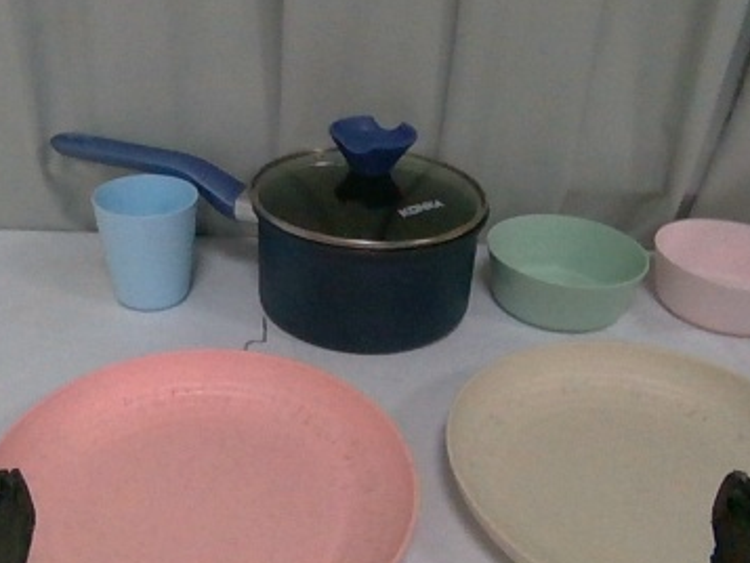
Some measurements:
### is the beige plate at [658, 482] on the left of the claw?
no

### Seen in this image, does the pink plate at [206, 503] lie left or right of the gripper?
left

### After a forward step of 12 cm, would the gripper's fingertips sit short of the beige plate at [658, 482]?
yes

